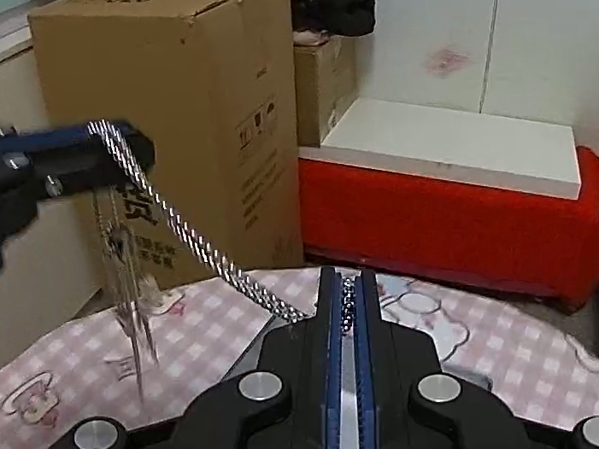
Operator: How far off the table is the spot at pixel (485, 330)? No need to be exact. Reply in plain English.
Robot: Its height is 0 mm.
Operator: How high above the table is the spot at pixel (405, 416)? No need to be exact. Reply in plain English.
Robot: Its height is 242 mm.
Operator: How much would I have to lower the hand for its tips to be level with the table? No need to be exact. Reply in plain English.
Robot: I'd estimate 218 mm.
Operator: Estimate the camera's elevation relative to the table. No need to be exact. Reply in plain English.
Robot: The camera is at 315 mm.
